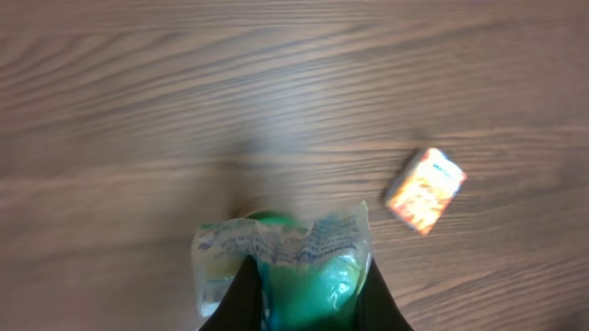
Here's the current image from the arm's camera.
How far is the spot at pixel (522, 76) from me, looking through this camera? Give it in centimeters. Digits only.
33.1
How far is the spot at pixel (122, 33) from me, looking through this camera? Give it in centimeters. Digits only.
26.8
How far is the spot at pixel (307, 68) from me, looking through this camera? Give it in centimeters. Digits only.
29.5
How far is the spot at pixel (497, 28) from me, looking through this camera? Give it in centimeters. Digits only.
32.3
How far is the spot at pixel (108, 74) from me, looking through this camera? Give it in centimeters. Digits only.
26.8
